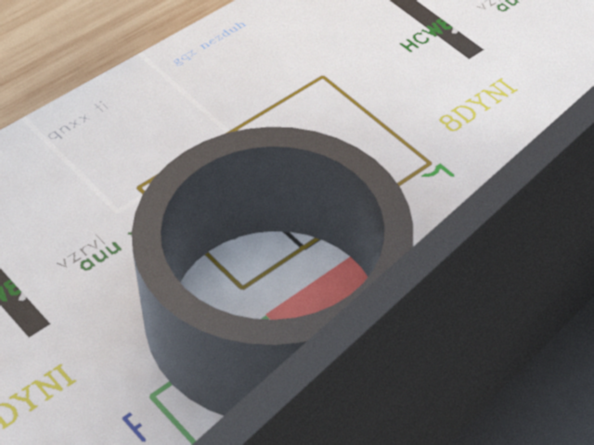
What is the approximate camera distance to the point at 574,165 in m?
0.399

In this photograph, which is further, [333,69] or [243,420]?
[333,69]

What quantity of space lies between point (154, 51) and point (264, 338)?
198 mm

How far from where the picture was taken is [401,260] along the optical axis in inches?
14.11

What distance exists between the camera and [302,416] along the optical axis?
34.2 cm

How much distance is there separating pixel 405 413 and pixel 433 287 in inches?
2.20

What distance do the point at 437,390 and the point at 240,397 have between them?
7.4 cm

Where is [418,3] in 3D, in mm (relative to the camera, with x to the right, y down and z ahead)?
(54, -98, 604)

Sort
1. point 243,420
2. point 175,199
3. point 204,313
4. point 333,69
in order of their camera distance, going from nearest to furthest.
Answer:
point 243,420
point 204,313
point 175,199
point 333,69

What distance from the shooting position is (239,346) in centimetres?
43.1

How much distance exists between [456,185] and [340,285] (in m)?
0.068

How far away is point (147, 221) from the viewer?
46.1 centimetres

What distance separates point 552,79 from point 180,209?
0.606 feet

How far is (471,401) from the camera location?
0.449 meters

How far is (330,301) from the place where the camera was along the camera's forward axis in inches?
19.63

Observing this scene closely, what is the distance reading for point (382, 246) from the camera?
469mm

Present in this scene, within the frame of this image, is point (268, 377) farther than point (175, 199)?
No

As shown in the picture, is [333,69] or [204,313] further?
[333,69]

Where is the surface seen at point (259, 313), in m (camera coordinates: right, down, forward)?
(-0.014, 0.033, 0.495)

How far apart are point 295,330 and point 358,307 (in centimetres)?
8.6

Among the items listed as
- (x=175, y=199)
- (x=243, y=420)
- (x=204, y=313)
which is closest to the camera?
(x=243, y=420)

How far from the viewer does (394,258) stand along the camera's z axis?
450mm

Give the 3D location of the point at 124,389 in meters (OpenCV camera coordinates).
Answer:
(-0.060, 0.059, 0.474)
